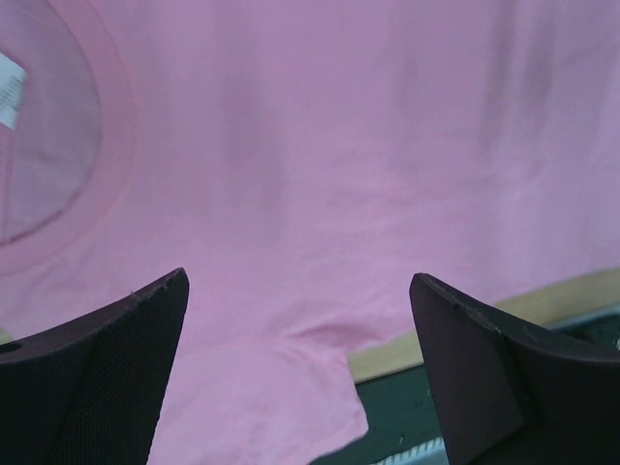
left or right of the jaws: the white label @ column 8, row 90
left

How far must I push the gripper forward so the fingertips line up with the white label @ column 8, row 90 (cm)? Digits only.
11.3

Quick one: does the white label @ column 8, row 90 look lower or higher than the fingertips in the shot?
higher

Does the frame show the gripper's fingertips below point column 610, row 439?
no

